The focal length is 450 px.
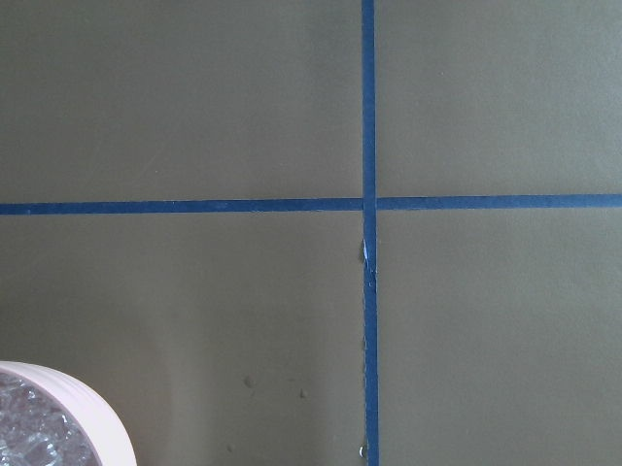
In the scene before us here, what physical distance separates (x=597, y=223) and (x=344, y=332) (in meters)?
0.21

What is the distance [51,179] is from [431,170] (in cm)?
32.1

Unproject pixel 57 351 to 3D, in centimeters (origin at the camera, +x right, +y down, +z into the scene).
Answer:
(-21.2, 10.1, 37.4)

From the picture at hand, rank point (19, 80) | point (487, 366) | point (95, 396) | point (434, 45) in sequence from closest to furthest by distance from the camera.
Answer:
point (95, 396)
point (487, 366)
point (434, 45)
point (19, 80)

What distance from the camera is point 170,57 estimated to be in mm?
386

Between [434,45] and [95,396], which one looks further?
[434,45]

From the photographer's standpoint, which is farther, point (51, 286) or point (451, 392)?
point (51, 286)

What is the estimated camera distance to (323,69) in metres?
0.37

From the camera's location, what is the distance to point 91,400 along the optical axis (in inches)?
11.79

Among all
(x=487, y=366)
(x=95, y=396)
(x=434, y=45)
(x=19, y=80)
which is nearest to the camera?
(x=95, y=396)

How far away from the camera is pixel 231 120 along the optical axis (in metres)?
0.38

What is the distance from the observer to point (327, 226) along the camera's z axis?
364mm

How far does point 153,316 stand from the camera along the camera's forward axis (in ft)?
1.21

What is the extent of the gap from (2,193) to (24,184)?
0.02 metres

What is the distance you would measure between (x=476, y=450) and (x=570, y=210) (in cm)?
19.9

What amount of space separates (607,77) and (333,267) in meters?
0.26

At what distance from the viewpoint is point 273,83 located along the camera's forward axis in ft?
1.24

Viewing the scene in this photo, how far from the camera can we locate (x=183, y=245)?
14.68 inches

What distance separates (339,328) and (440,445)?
11.7cm

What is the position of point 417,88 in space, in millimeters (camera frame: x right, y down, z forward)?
(86, -116, 366)

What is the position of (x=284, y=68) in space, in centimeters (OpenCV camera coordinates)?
(-2.3, -13.7, 37.7)

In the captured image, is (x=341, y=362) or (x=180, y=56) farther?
(x=180, y=56)

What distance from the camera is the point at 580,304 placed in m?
0.34
